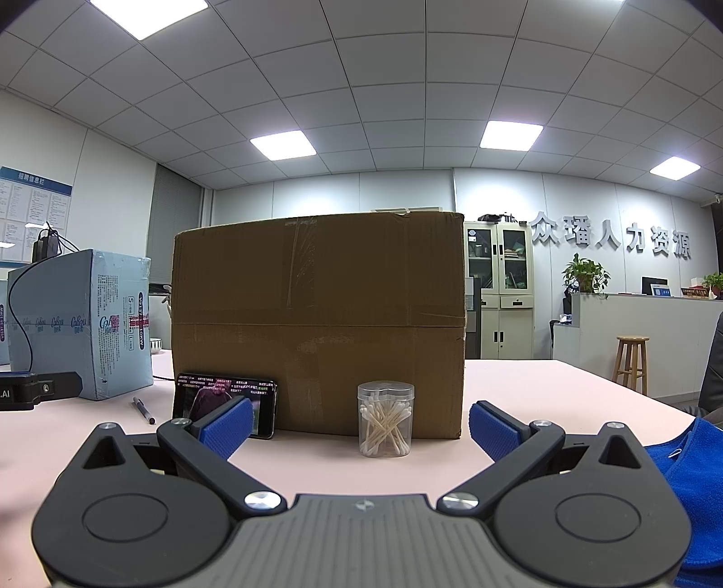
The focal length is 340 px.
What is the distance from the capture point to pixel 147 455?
0.249 feet

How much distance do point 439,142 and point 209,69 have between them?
2.43m

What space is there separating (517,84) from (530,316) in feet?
8.05

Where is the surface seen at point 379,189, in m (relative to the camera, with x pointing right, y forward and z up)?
(0.216, 4.128, 1.695)

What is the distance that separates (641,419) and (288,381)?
526 millimetres

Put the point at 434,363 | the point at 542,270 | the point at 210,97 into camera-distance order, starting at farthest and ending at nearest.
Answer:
the point at 542,270, the point at 210,97, the point at 434,363

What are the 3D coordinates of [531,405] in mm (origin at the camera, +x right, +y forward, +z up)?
(285, 510, -142)

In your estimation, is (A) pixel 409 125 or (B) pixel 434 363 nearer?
(B) pixel 434 363

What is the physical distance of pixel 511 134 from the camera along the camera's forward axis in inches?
110.62

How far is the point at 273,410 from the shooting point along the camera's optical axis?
41.2 cm

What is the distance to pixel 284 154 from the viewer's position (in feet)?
11.44

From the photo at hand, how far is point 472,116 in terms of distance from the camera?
2.61 m

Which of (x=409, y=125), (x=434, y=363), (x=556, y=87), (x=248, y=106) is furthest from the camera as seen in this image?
(x=409, y=125)

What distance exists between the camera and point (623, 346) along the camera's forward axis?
2017 millimetres

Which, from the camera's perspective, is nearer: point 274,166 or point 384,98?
point 384,98

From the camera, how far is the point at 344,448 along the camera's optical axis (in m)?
0.38

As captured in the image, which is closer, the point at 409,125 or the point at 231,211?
the point at 409,125

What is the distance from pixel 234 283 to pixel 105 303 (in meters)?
0.31

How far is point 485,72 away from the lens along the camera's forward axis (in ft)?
6.27

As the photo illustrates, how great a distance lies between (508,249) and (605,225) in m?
1.62

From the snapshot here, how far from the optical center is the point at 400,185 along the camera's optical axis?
160.71 inches

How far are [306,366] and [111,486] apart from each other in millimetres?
374

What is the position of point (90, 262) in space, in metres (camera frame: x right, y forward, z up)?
(-0.491, 0.455, 0.106)
